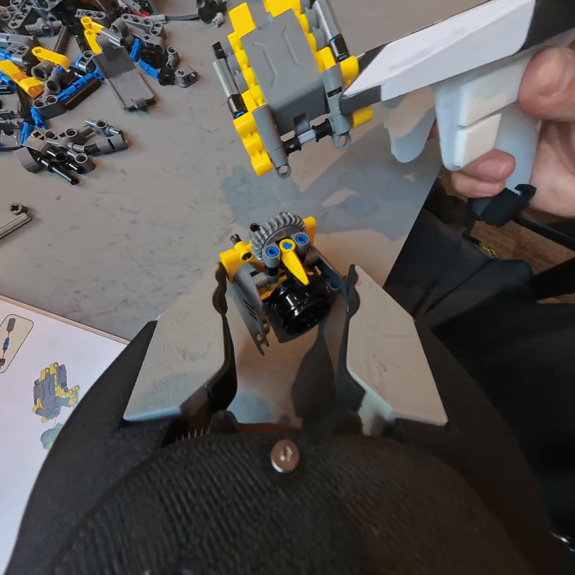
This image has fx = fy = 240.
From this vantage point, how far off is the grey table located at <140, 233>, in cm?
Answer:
Around 15.6cm.
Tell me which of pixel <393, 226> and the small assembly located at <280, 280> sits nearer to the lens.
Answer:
The small assembly located at <280, 280>.
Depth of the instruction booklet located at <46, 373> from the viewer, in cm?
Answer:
Around 13.1cm.
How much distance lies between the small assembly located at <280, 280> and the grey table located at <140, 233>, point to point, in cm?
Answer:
Around 10.1cm.
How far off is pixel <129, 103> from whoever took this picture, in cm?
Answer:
Around 17.3cm.
